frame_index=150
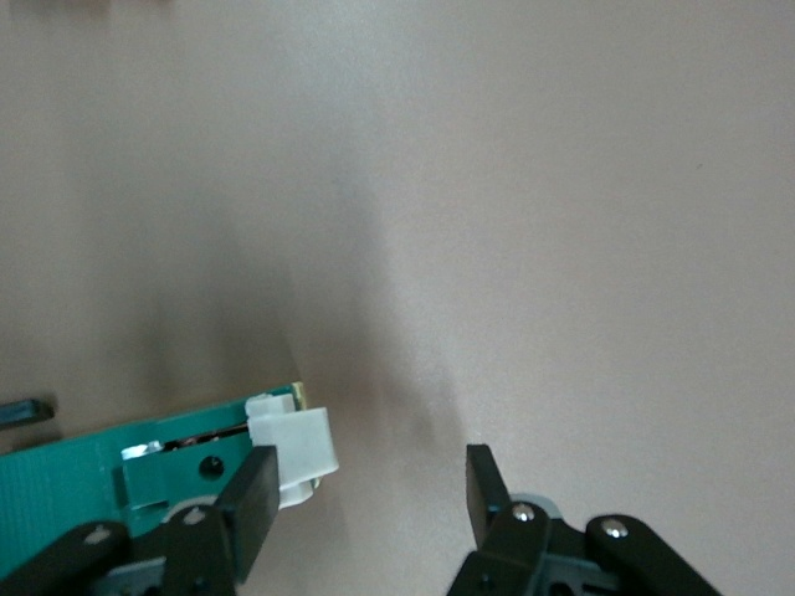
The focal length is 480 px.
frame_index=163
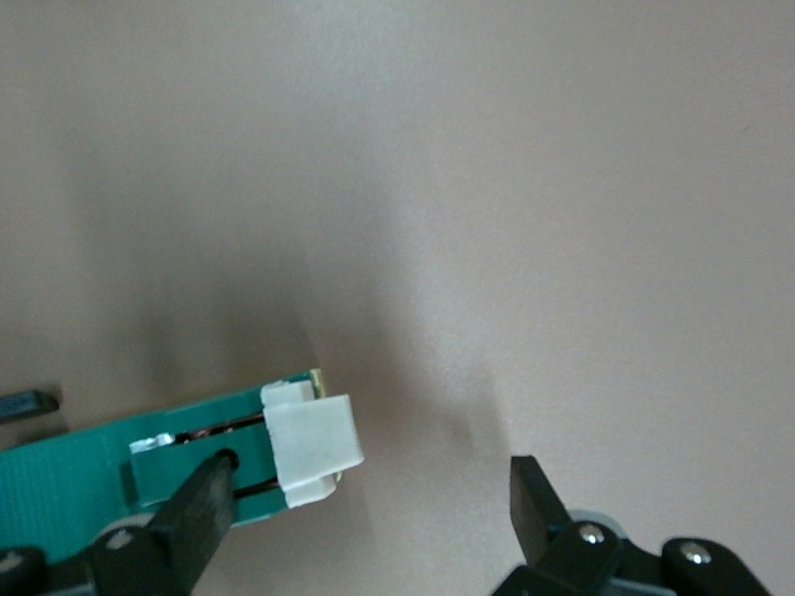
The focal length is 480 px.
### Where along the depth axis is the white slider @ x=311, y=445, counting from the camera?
The depth of the white slider @ x=311, y=445 is 14.8 cm.

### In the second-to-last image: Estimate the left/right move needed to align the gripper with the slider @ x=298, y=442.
The arm's lateral step to align the jaws with the slider @ x=298, y=442 is 2.4 cm left.

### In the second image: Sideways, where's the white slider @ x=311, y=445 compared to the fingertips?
Compared with the fingertips, the white slider @ x=311, y=445 sits off to the side by 1.7 cm left.

